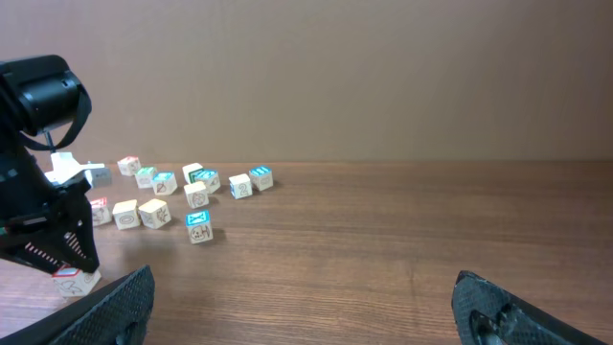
how far in front of the tool tip is the held cube, along the approach
Use cm. Answer in JSON.
Answer: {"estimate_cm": 18.0}
Where does the held cube sit, left or right, with respect to the gripper? Answer in JSON.
Answer: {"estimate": "left"}
